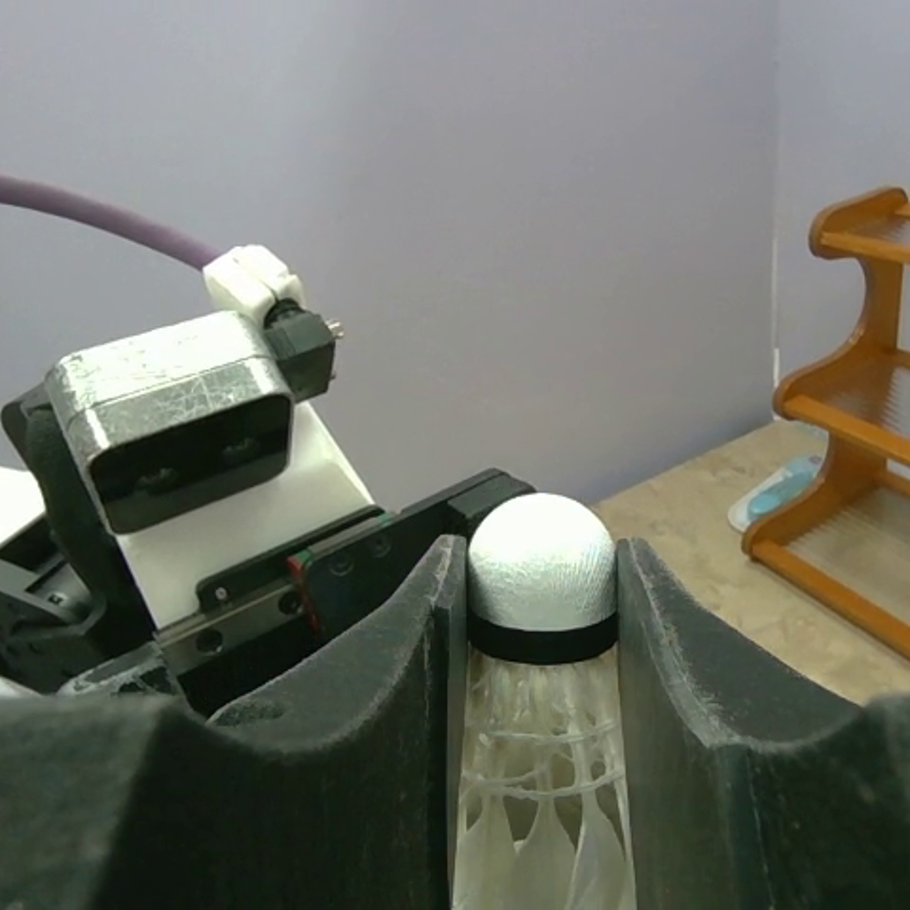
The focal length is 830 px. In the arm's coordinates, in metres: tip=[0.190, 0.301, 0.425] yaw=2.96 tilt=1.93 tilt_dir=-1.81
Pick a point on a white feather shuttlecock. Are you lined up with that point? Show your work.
White feather shuttlecock: at (541, 569)
Going straight down, the gripper lands at: (544, 552)
Gap right in the picture ≈ 0.001 m
Gap up in the picture ≈ -0.016 m
Picture right, in the arm's axes = (cos(yaw), sin(yaw)) = (cos(2.96), sin(2.96)) = (-0.984, 0.181)
Picture up, in the arm's axes = (-sin(yaw), cos(yaw)) = (-0.181, -0.984)
Move = gap right × picture right + gap up × picture up = 0.001 × (-0.984, 0.181) + (-0.016) × (-0.181, -0.984) = (0.002, 0.016) m
New position = tip + move = (0.190, 0.301) + (0.002, 0.016) = (0.192, 0.317) m
Length of the move = √(0.002² + 0.016²) = 0.016 m
Lined up (within 0.02 m)? 0.016 < 0.02, so yes
